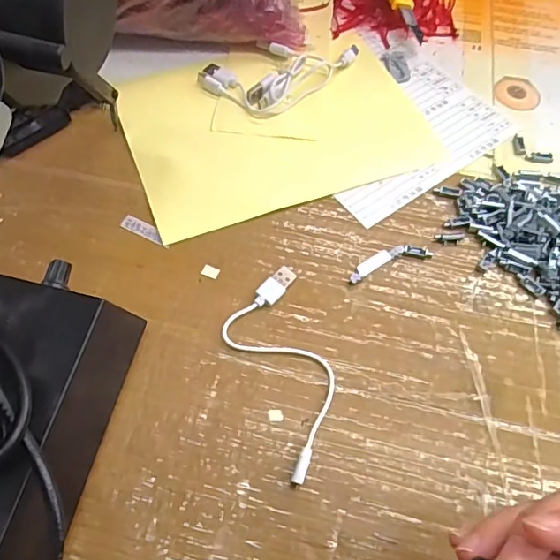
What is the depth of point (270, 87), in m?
0.409
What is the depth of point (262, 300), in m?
0.289
